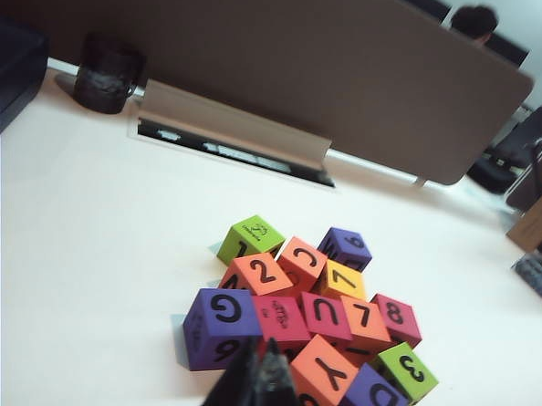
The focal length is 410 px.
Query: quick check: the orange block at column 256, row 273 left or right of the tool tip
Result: left
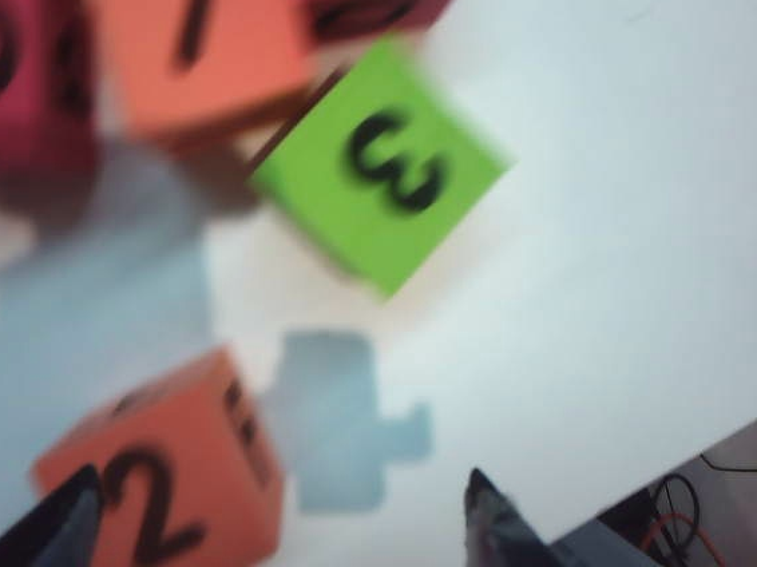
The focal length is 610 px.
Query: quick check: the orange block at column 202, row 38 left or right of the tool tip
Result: left
